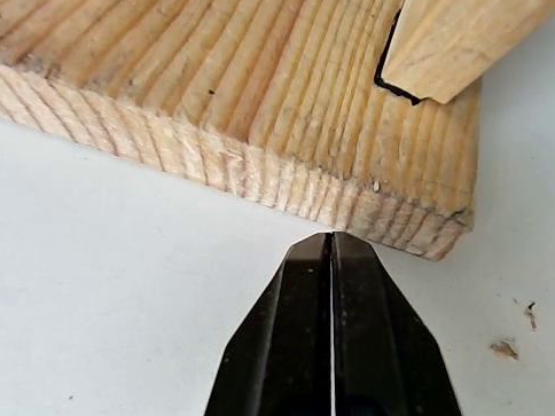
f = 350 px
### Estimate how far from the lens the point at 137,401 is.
88mm

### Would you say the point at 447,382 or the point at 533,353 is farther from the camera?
the point at 533,353

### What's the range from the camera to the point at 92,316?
97mm

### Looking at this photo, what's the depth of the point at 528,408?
81mm

